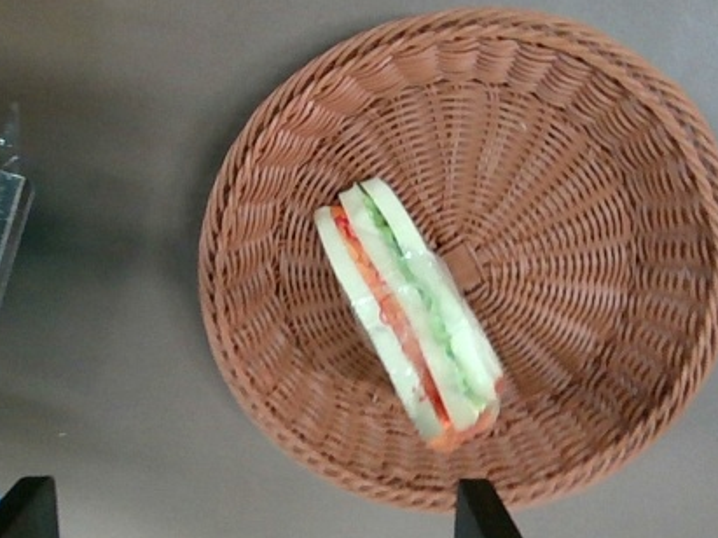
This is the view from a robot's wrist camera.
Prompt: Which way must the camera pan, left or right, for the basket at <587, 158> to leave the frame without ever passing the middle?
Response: Left.

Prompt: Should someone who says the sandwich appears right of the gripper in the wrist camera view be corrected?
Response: No.

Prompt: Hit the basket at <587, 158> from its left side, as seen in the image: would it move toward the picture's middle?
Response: No.

